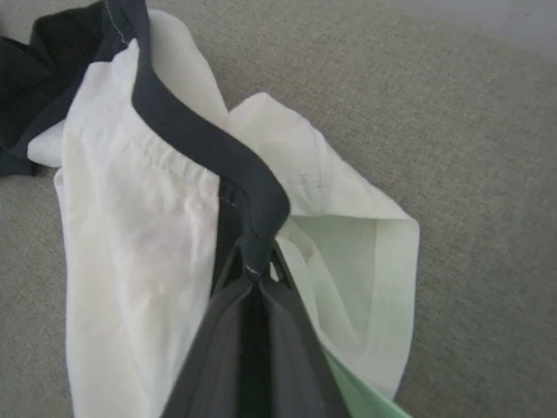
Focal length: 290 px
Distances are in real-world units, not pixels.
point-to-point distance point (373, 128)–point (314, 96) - 40 mm
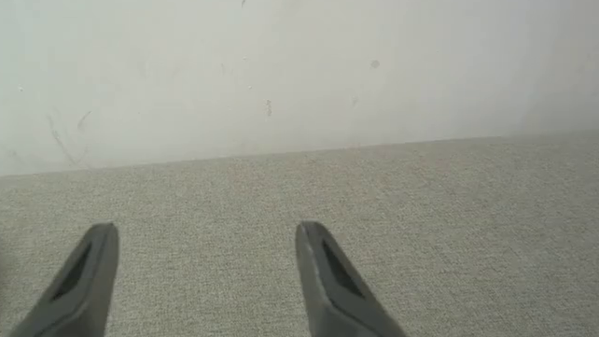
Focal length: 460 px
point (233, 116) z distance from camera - 570 mm
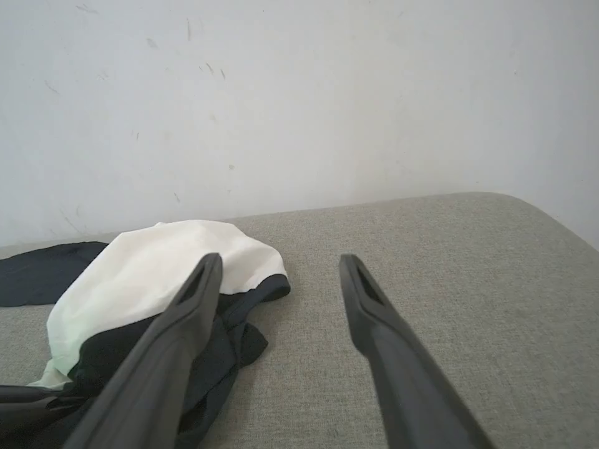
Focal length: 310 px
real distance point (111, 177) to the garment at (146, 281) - 423 mm
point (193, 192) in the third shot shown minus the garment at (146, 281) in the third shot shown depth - 338 mm
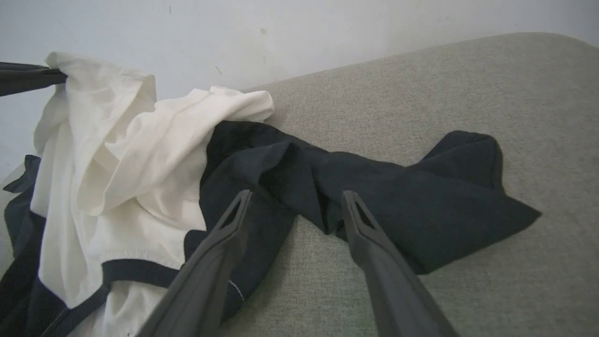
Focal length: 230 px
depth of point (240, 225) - 86 mm
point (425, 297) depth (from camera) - 62 mm
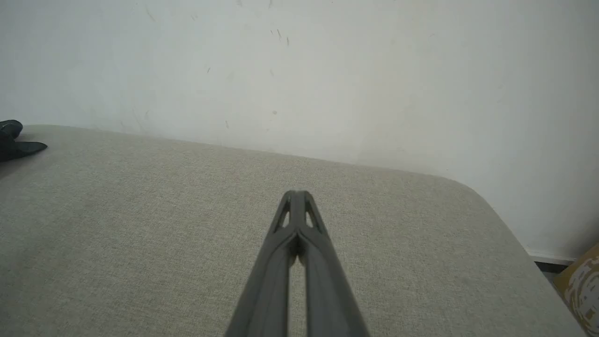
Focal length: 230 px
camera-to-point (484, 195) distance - 590 mm
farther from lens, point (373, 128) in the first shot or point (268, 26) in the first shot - point (268, 26) in the first shot
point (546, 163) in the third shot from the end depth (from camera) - 554 mm
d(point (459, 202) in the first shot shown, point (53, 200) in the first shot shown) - 240 mm
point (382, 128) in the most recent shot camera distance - 534 mm
